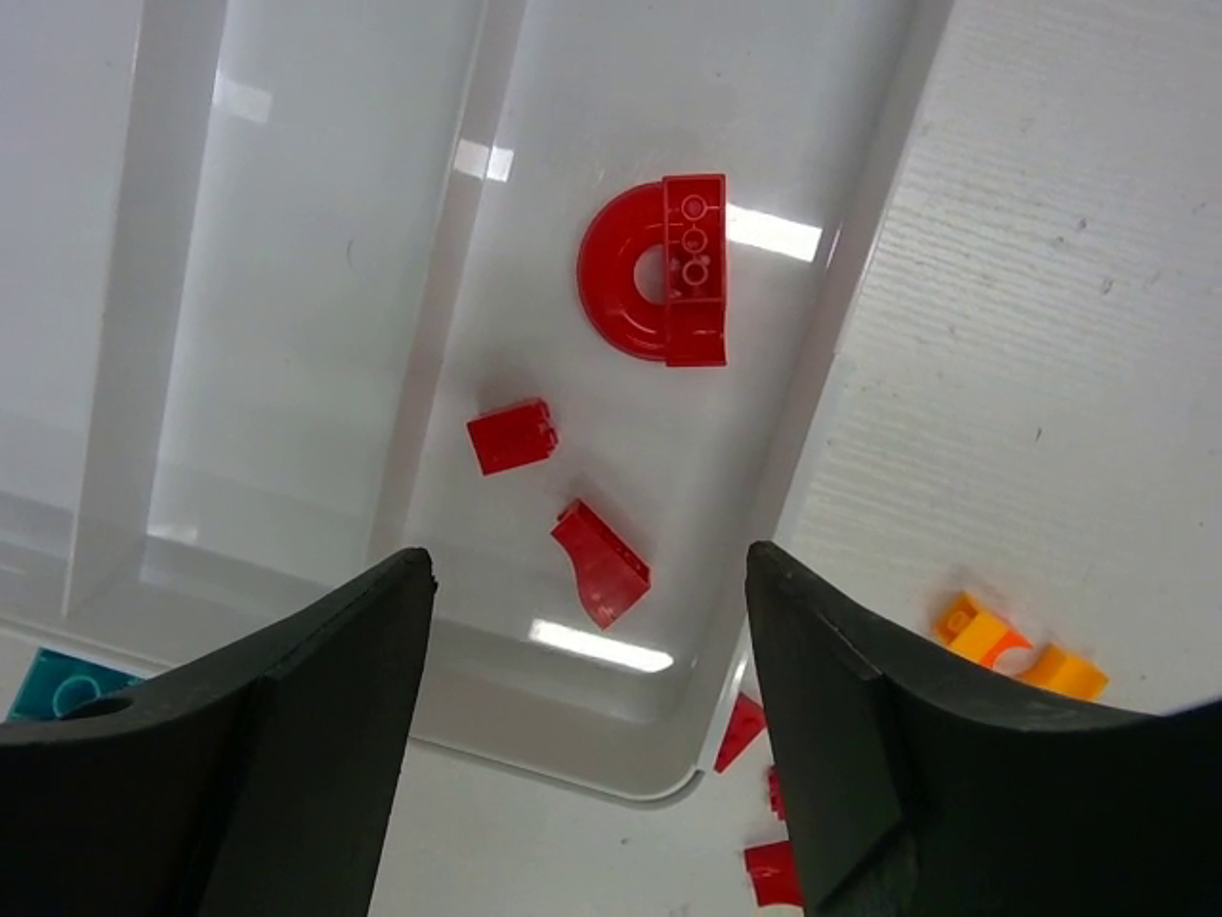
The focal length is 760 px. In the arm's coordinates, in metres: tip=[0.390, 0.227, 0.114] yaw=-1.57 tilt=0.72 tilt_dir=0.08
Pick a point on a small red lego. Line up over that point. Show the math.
Small red lego: at (510, 438)
Going straight down, the gripper lands at: (616, 486)
Gap right in the picture: about -0.029 m
Gap up in the picture: about 0.017 m
Picture right, in the arm's axes = (cos(yaw), sin(yaw)) = (cos(-1.57), sin(-1.57)) = (0.001, -1.000)
Picture up, in the arm's axes = (-sin(yaw), cos(yaw)) = (1.000, 0.001)
Move = gap right * picture right + gap up * picture up = -0.029 * (0.001, -1.000) + 0.017 * (1.000, 0.001) = (0.017, 0.029) m
New position = tip + move = (0.390, 0.227) + (0.017, 0.029) = (0.407, 0.256) m
Distance to move = sqrt(0.017^2 + 0.029^2) = 0.034 m
Lined up already (within 0.02 m)? 0.034 >= 0.02, so no
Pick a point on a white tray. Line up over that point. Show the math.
White tray: at (401, 167)
Going straight down, the gripper lands at: (616, 486)
Gap right in the picture: about -0.058 m
Gap up in the picture: about 0.092 m
Picture right, in the arm's axes = (cos(yaw), sin(yaw)) = (cos(-1.57), sin(-1.57)) = (0.001, -1.000)
Picture up, in the arm's axes = (-sin(yaw), cos(yaw)) = (1.000, 0.001)
Move = gap right * picture right + gap up * picture up = -0.058 * (0.001, -1.000) + 0.092 * (1.000, 0.001) = (0.092, 0.058) m
New position = tip + move = (0.390, 0.227) + (0.092, 0.058) = (0.482, 0.285) m
Distance to move = sqrt(0.092^2 + 0.058^2) = 0.109 m
Lined up already (within 0.02 m)? 0.109 >= 0.02, so no
